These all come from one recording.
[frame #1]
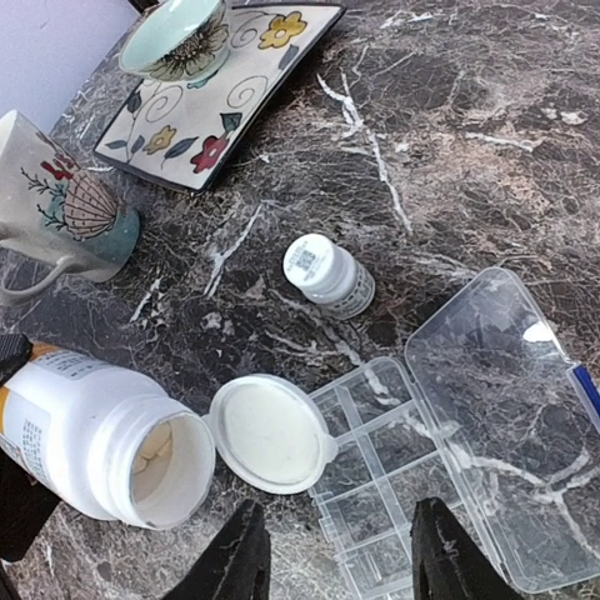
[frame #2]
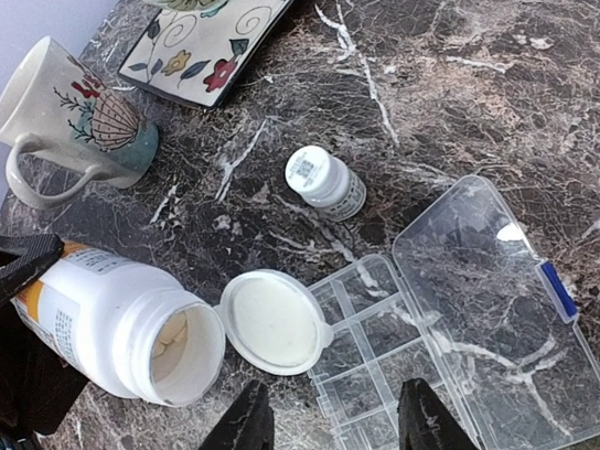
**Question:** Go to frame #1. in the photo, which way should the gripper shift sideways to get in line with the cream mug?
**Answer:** Left.

